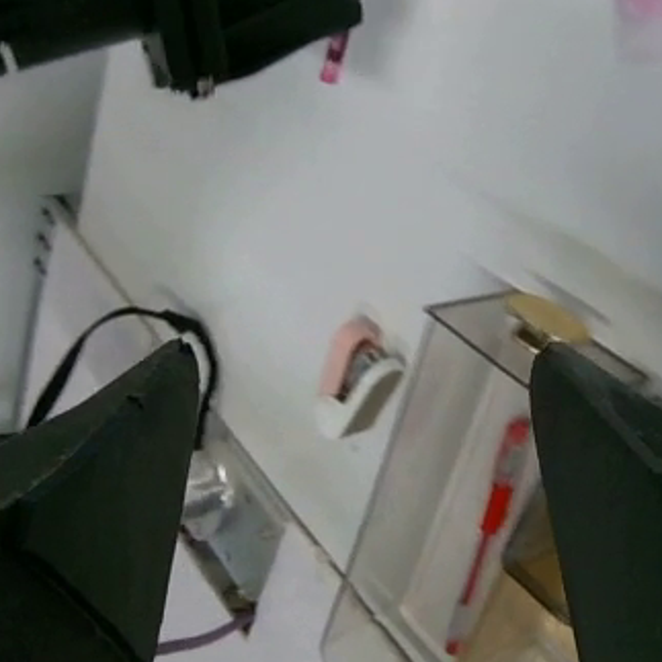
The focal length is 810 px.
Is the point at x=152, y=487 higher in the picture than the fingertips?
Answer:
no
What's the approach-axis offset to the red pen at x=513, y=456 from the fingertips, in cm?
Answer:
10
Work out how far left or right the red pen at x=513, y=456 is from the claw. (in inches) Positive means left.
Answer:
-3
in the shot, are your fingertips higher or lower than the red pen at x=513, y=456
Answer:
higher
